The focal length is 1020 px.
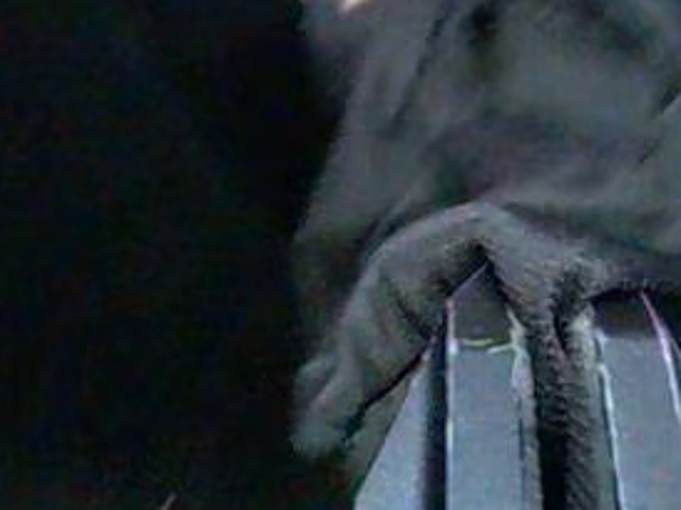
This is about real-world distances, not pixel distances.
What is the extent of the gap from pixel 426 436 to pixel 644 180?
22.4cm

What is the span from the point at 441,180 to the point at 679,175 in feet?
0.23

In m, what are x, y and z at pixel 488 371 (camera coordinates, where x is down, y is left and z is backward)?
(0.009, -0.011, -0.076)

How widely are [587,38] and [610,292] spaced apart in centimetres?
24.0

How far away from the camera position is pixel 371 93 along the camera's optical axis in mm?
329

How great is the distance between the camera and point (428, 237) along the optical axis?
10.6 centimetres

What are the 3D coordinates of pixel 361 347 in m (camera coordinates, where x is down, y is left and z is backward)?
(0.011, -0.003, -0.119)

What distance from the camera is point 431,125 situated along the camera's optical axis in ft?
1.06

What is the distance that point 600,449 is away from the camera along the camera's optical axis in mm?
70

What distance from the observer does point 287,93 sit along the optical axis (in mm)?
349

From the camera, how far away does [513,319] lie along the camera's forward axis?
83mm

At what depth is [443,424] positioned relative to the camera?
0.240 feet

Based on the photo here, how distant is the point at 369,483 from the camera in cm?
7.0

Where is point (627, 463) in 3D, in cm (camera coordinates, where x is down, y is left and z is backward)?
(1.4, -1.9, -6.7)

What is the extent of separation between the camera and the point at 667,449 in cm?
6.8
